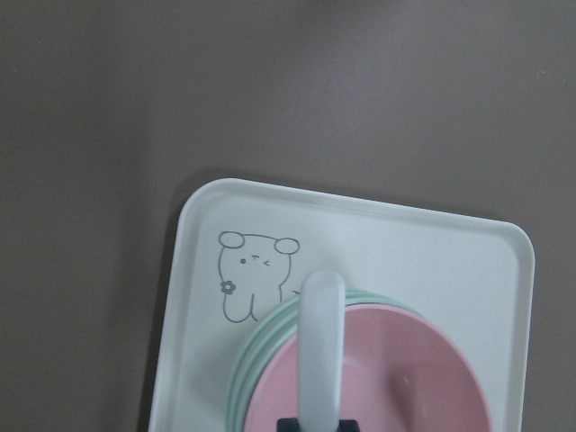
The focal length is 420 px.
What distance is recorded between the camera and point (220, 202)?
0.29 metres

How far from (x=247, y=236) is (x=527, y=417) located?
0.30m

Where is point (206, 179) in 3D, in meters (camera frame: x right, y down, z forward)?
(-0.057, -0.027, 0.291)

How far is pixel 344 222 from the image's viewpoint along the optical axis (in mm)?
322

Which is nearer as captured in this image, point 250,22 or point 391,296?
point 250,22

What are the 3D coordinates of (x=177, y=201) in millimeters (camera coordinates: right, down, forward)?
(-75, -12, 284)

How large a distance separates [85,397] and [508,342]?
340 mm

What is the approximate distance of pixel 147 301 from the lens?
27.6 cm

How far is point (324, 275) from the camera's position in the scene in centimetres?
15.5

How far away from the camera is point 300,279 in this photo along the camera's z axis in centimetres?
30.9

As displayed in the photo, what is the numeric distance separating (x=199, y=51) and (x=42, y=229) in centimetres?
15.6

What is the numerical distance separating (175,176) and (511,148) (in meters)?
0.30

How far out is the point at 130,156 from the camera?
0.28 meters

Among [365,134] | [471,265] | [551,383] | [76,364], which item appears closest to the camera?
[76,364]

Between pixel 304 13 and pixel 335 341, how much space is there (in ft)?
0.86

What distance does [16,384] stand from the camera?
0.25m

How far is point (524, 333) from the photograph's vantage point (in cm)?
37.1

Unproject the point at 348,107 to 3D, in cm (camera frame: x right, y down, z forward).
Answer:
(4.7, -8.7, 32.8)

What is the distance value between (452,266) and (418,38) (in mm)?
194

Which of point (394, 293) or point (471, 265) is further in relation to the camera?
point (471, 265)

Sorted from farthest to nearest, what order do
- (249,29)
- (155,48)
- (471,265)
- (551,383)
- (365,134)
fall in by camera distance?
(551,383)
(471,265)
(365,134)
(249,29)
(155,48)

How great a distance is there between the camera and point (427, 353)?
0.850 ft

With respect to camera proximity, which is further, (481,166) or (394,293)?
(481,166)
